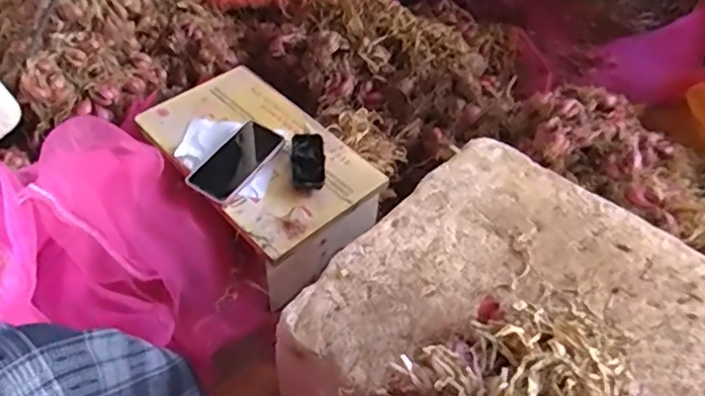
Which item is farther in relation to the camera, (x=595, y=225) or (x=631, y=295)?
(x=595, y=225)

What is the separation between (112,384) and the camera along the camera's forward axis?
1.353 feet

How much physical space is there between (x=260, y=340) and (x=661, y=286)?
19.65 inches

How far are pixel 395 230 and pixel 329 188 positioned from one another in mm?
224

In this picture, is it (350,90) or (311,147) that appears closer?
(311,147)

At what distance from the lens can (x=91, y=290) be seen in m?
0.72

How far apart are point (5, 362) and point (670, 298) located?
2.003 ft

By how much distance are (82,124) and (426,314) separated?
1.878ft

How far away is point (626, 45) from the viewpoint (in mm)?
1525

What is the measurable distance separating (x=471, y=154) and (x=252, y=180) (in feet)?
1.07

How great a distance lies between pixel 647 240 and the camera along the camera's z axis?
665 mm

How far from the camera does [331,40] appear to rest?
3.495 ft

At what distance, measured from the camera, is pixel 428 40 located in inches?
43.62

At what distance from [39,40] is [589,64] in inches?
50.07

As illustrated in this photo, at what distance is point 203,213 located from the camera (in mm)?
856

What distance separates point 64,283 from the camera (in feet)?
2.33

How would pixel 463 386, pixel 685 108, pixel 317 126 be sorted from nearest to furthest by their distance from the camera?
pixel 463 386, pixel 317 126, pixel 685 108

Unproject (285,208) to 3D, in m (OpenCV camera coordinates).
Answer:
(-0.099, 0.016, 0.840)

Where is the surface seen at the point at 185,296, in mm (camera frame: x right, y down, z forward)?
(-239, 141, 804)

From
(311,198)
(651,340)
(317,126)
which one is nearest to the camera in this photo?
(651,340)

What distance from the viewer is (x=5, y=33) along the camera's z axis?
3.457 ft

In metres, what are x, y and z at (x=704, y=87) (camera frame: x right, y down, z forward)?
(0.688, -0.217, 1.172)

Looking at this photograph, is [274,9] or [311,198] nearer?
[311,198]
